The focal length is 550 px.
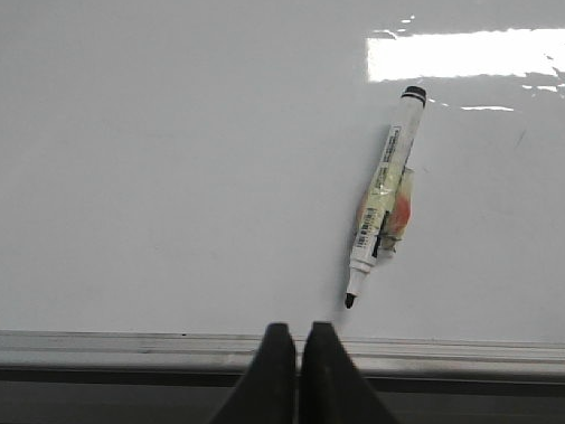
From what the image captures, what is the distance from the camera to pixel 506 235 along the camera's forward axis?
326 mm

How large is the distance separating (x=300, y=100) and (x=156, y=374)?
188 mm

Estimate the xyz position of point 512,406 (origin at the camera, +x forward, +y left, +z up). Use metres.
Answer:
(0.318, -0.133, -0.112)

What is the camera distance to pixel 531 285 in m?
0.318

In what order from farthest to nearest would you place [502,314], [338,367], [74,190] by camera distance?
[74,190] → [502,314] → [338,367]

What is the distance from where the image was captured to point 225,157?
347 mm

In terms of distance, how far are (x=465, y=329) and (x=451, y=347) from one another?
0.045 feet

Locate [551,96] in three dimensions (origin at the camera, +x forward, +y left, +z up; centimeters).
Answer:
(35.2, -17.3, 7.4)

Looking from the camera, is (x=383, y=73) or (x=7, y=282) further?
(x=383, y=73)

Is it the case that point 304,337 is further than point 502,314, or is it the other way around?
point 502,314

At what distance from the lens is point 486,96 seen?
35.4cm

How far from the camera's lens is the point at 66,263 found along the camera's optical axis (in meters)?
0.328

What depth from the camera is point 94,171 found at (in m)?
0.345

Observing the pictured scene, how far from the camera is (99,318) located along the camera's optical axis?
0.318 meters

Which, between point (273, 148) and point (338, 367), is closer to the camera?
point (338, 367)

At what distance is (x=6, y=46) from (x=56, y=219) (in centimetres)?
13.1

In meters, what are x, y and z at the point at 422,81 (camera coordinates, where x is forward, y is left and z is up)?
(0.360, -0.092, 0.086)

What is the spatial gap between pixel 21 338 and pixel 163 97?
166 mm

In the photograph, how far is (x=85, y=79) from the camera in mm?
366

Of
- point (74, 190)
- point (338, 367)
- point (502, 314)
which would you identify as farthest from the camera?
point (74, 190)

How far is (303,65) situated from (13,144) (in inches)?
7.50

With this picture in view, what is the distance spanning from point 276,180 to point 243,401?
263 mm

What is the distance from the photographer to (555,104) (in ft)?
1.149
